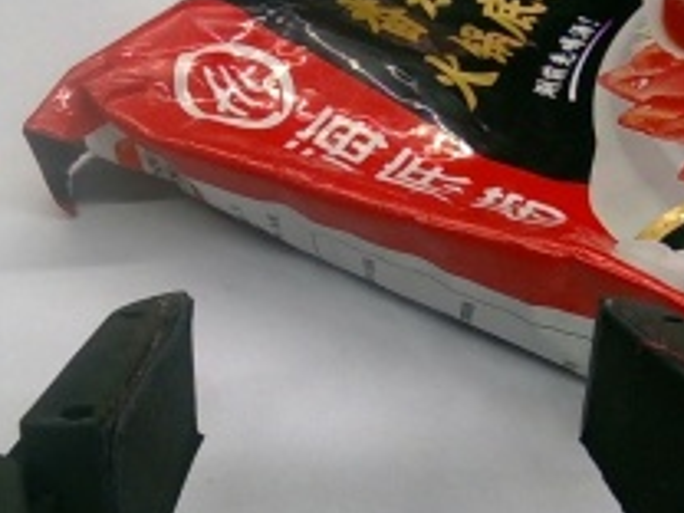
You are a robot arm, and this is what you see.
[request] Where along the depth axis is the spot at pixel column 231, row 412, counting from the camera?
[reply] 13.4 cm
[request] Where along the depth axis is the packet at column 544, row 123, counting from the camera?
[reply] 17.0 cm
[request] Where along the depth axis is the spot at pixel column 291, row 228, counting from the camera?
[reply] 15.1 cm
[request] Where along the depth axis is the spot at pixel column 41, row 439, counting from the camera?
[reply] 6.5 cm
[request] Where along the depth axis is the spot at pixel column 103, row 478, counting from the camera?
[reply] 6.5 cm
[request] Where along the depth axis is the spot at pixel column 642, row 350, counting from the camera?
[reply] 8.4 cm
